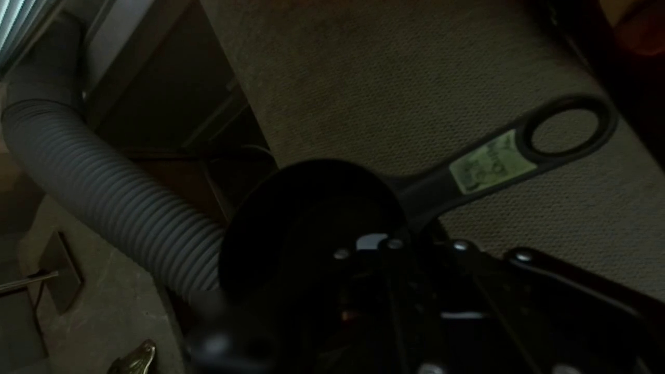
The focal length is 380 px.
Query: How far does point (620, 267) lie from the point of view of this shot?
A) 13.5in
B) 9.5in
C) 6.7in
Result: B) 9.5in
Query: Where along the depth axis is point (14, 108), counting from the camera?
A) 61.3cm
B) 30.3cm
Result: A) 61.3cm
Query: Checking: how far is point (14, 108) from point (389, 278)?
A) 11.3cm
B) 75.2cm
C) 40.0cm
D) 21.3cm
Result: B) 75.2cm
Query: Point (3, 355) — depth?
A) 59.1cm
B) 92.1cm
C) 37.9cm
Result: B) 92.1cm
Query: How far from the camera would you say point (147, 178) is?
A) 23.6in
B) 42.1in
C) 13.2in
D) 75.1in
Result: A) 23.6in
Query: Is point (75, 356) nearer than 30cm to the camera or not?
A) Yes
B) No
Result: B) No
